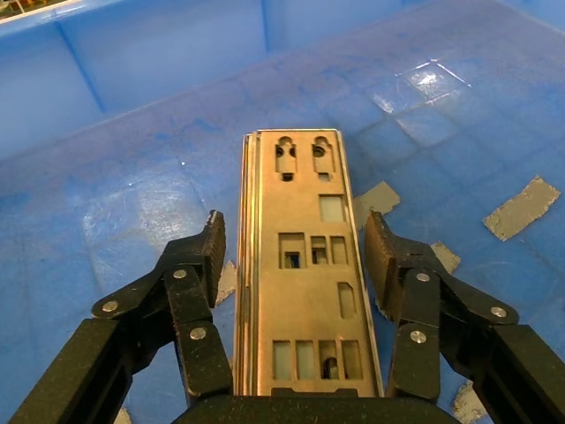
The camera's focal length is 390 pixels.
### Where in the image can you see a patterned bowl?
There isn't a patterned bowl in this view.

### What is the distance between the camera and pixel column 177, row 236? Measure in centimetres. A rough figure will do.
24 centimeters

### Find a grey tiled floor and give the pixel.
The camera can't see the grey tiled floor from here.

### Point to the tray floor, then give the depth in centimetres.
column 33, row 220, 26 centimeters

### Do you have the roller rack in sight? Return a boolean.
false

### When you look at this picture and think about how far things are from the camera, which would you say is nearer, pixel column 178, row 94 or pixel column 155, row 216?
pixel column 155, row 216

